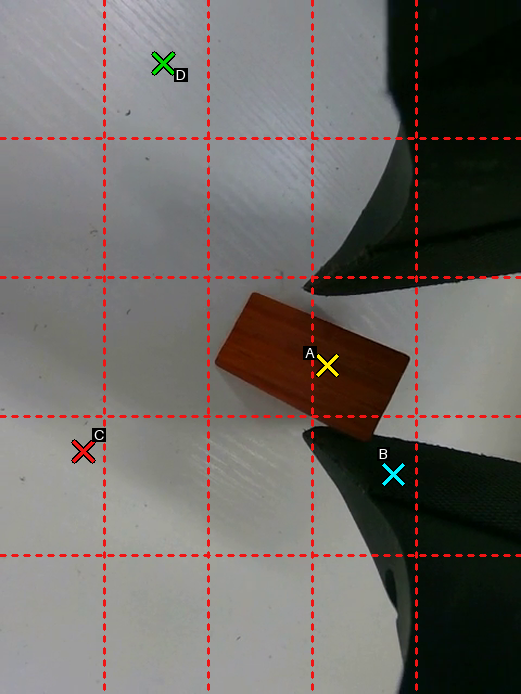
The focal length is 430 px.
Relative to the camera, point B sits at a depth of 10.0 cm.
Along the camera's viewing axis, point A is 13.7 cm out.
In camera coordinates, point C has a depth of 14.0 cm.
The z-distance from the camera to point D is 13.8 cm.
